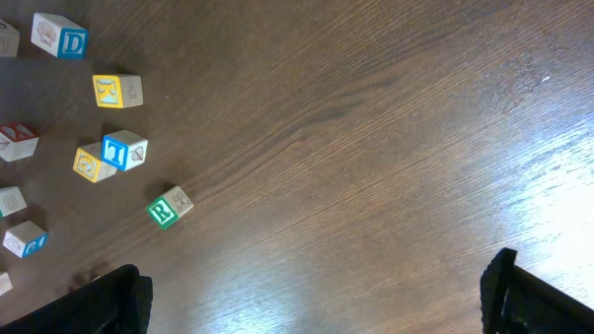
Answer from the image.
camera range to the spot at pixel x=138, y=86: 0.33 m.
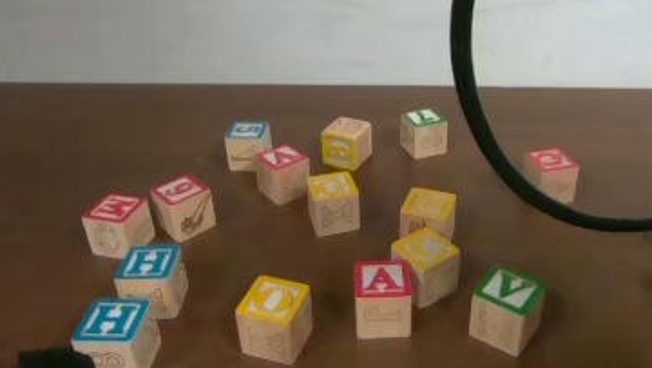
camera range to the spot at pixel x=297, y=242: 0.40 m.
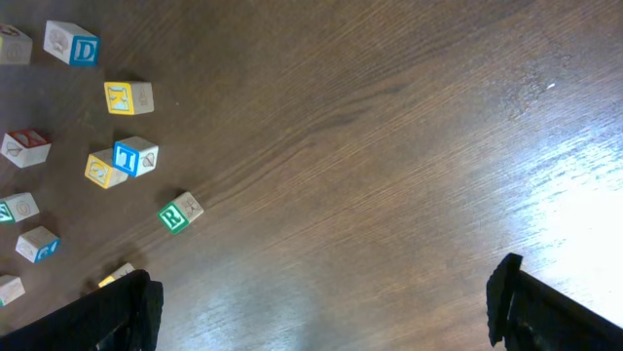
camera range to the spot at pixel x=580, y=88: 0.25 m.
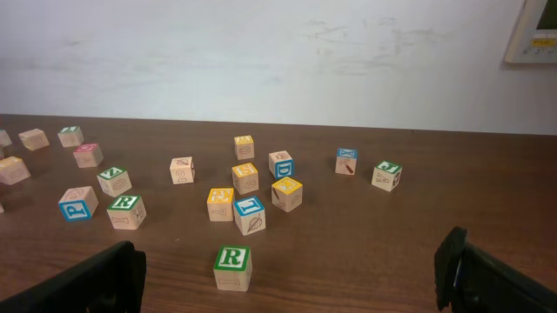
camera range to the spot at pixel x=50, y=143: 0.57 m.
